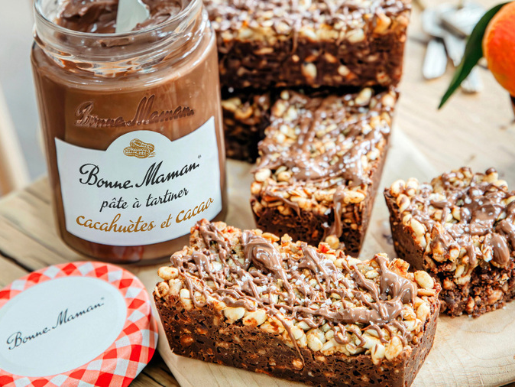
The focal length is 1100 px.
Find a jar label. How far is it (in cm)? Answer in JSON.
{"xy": [140, 186], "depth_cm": 43.0}
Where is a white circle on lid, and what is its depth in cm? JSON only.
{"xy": [55, 326], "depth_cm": 42.1}
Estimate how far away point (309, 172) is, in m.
0.449
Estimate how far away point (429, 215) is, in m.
0.426
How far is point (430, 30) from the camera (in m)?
0.587
